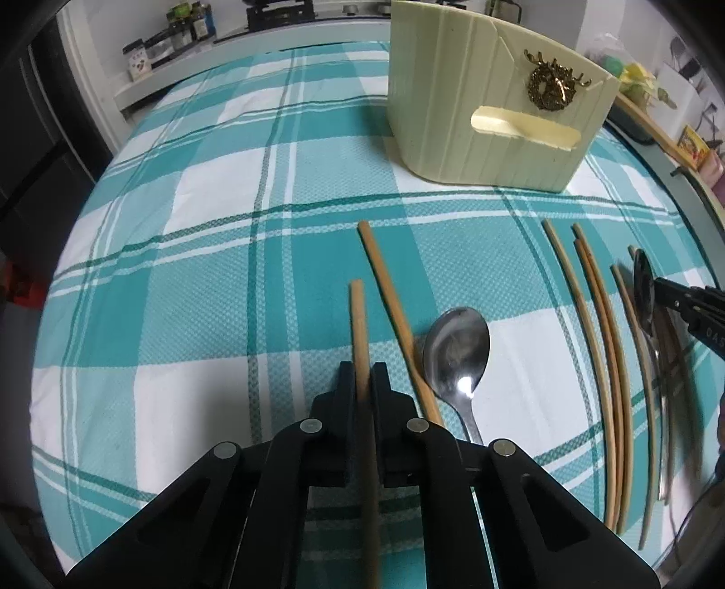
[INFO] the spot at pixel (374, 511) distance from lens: 9.6 centimeters
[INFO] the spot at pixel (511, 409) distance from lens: 11.4 centimeters
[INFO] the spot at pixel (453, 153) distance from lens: 15.7 centimeters
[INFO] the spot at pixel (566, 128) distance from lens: 12.7 centimeters
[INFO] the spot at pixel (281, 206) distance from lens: 17.2 centimeters
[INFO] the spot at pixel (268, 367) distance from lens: 12.6 centimeters
